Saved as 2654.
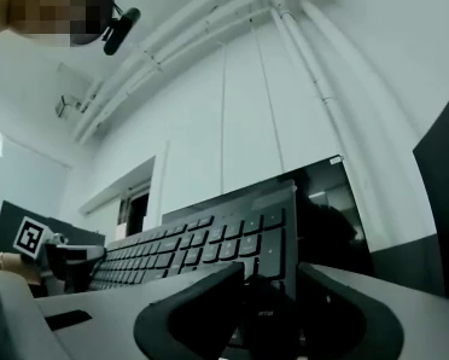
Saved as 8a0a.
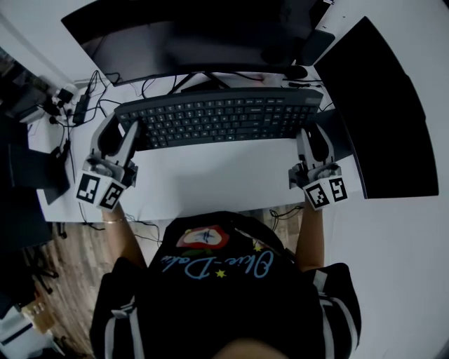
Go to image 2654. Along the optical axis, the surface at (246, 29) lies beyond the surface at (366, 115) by 84cm.
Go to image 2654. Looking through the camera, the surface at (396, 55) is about 46cm away.
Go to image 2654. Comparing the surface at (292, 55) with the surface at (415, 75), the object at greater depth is the surface at (292, 55).
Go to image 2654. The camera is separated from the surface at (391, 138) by 41cm.
